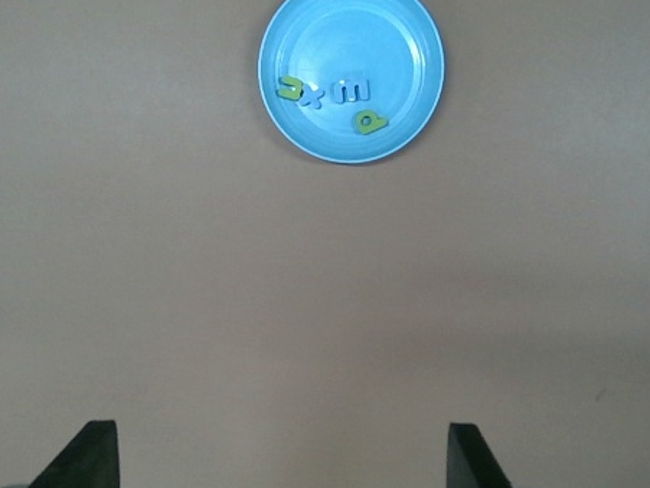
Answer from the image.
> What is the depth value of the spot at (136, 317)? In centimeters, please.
66.7
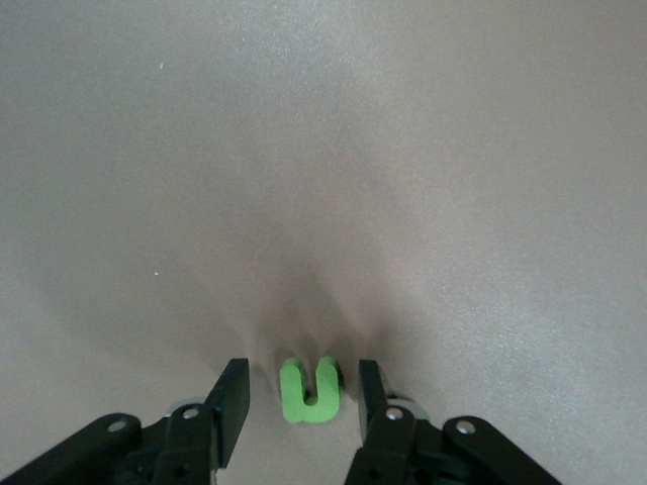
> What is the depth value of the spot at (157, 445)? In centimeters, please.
10.7
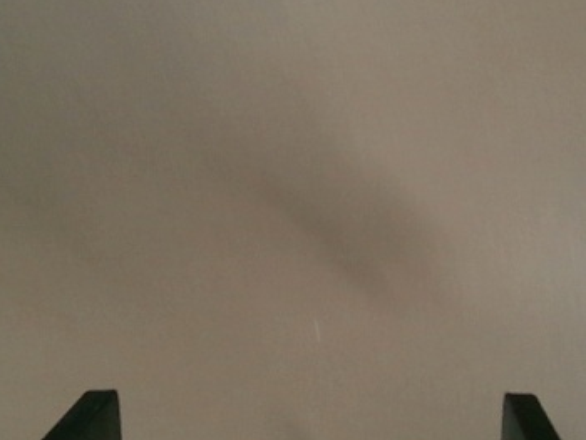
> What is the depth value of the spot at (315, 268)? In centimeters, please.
23.1
